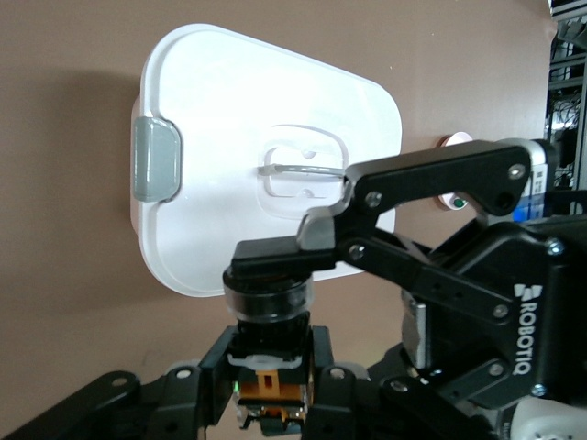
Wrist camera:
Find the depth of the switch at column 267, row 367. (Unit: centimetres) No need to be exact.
13 centimetres

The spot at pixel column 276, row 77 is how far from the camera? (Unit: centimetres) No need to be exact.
34 centimetres

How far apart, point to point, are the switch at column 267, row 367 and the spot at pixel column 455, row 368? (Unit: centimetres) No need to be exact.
10 centimetres

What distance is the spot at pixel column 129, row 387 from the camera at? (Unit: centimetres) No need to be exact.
11 centimetres

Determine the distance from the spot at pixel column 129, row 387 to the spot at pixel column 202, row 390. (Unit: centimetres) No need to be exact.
2 centimetres

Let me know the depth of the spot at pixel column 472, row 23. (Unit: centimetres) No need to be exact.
83 centimetres

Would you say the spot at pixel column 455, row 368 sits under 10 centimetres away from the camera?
no

